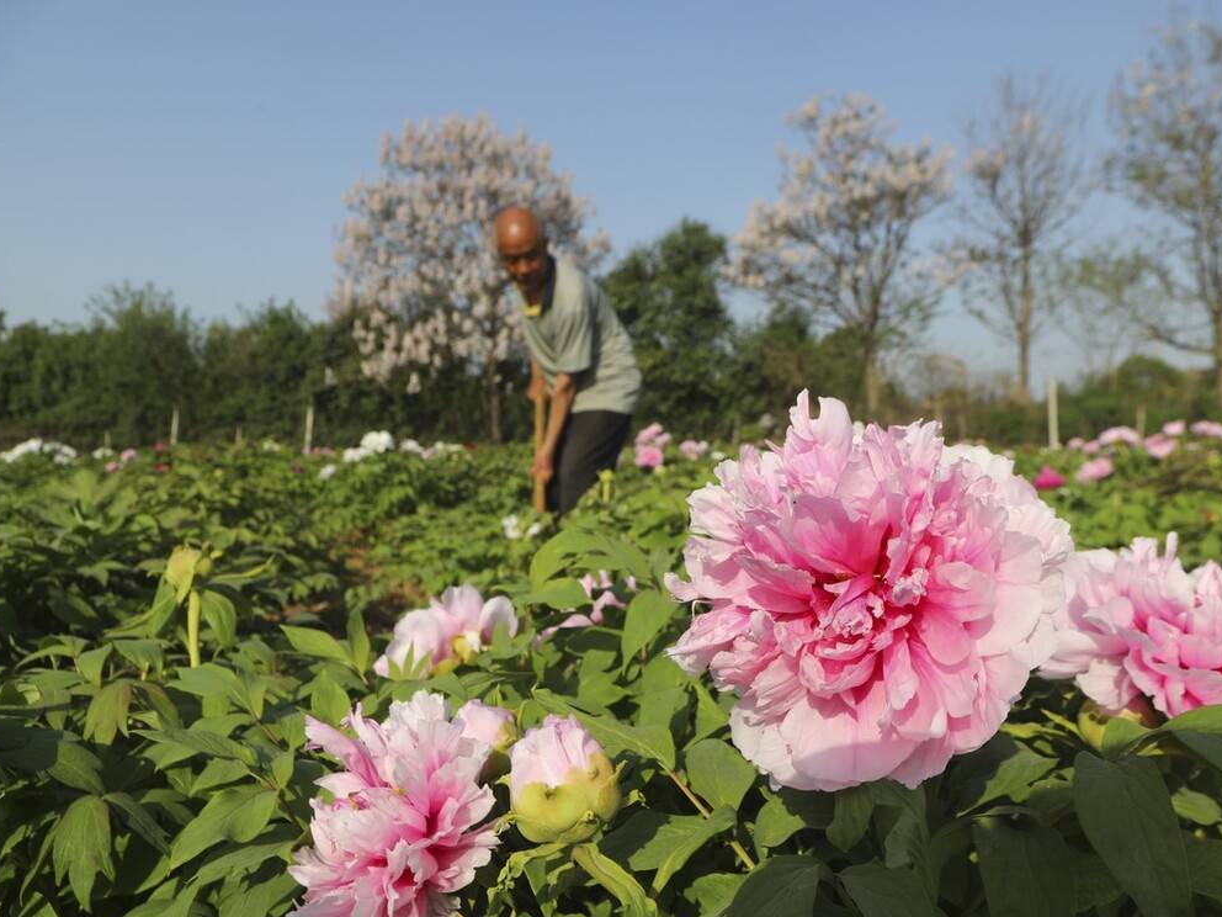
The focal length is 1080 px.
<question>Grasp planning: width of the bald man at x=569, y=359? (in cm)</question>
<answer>40.0</answer>
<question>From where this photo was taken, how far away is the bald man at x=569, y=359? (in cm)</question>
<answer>423.1</answer>
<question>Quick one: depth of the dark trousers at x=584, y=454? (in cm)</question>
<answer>433.7</answer>
